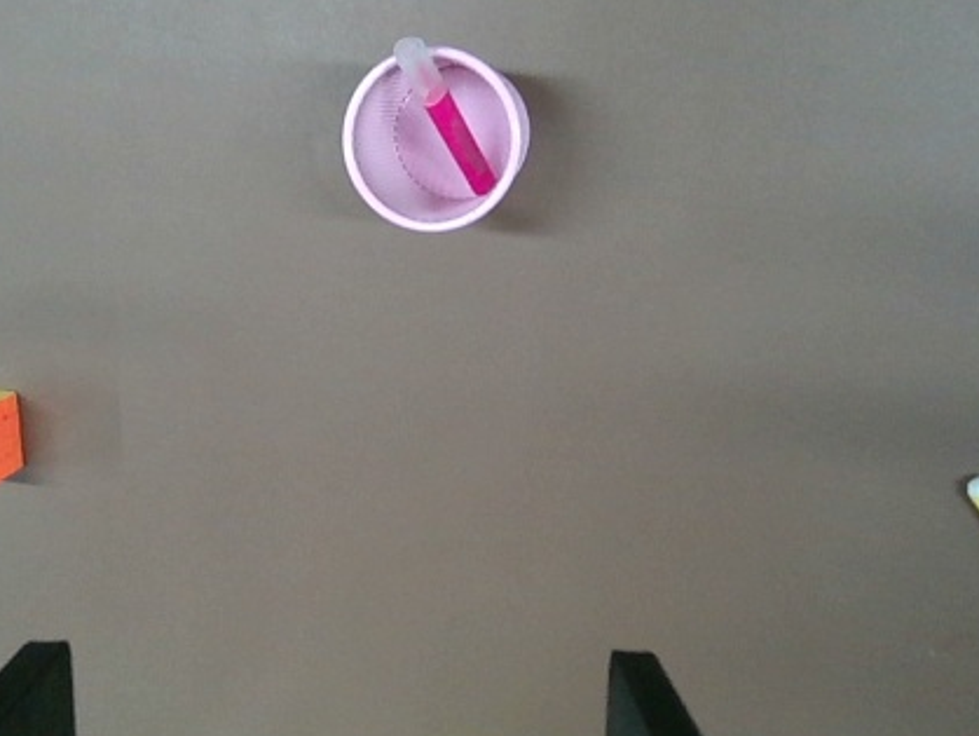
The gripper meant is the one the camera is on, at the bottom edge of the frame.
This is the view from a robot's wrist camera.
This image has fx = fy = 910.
What is the two-direction offset between the gripper axis and the pink cup at (404, 172) in millimeters? Tell me briefly. 13 millimetres to the right and 140 millimetres up, roughly.
What is the current distance between the fingertips and the pink marker at (415, 57) in millimeters? Tell me briefly. Roughly 333 millimetres.
How far forward, along the gripper's axis, is the pink cup at (404, 172) from the tips of the jaws in millimeters? Tell me briefly. Approximately 390 millimetres.
